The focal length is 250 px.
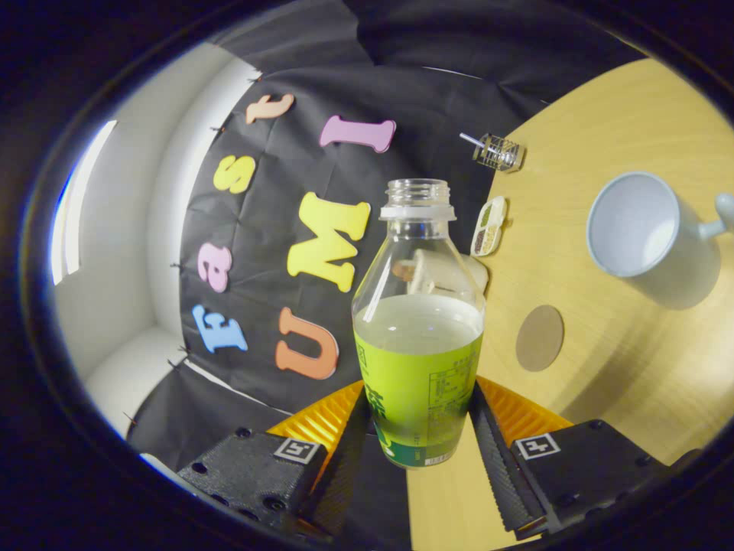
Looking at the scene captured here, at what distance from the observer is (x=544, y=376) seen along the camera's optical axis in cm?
20.5

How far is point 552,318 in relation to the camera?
23.2 centimetres

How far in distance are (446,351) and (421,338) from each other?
1.1cm

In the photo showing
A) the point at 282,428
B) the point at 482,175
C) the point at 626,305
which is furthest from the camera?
the point at 482,175

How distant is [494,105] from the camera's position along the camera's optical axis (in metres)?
0.599

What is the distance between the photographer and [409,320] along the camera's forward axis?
8.7 cm

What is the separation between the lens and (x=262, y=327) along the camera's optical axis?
0.967 m

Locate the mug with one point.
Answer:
(640, 230)

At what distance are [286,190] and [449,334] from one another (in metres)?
0.924

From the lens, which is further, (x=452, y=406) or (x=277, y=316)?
(x=277, y=316)

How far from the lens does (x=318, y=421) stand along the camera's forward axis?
3.56 inches

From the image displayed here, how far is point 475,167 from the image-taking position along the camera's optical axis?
68.3 cm

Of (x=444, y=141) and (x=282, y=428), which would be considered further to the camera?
(x=444, y=141)

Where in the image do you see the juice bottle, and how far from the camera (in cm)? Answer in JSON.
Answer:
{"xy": [417, 337], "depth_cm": 8.5}

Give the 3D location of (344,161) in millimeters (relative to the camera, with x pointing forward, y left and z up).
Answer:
(787, 101, 457)

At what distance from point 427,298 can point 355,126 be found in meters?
0.918

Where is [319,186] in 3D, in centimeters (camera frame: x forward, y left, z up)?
(82.5, 18.3, 36.2)

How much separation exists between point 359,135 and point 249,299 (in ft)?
2.762

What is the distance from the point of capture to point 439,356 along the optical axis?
8.3cm

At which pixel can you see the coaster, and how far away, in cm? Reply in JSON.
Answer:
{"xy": [539, 337], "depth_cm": 24.8}
